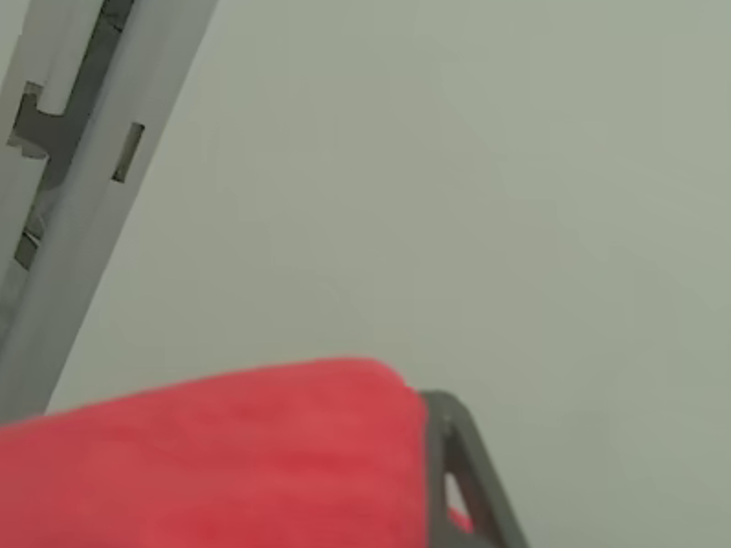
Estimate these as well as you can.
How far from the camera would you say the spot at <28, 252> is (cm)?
Around 51.0 cm.

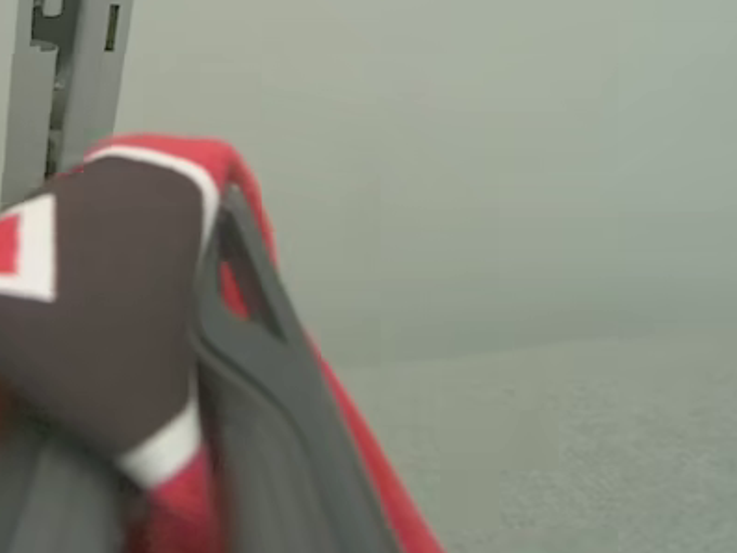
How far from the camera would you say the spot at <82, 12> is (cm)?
Around 60.7 cm.

